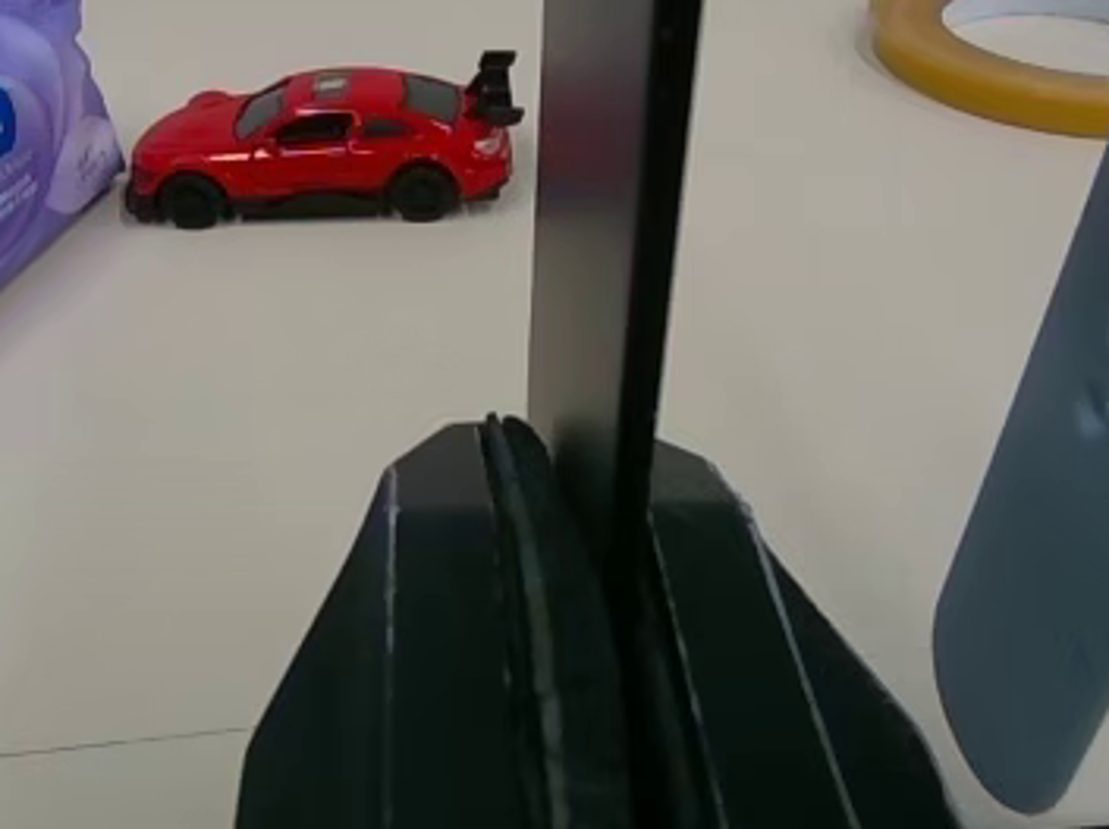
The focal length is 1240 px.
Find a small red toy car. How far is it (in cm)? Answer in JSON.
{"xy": [413, 142], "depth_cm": 30.8}
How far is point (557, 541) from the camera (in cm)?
7.1
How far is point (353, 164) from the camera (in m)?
0.310
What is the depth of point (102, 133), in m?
0.321
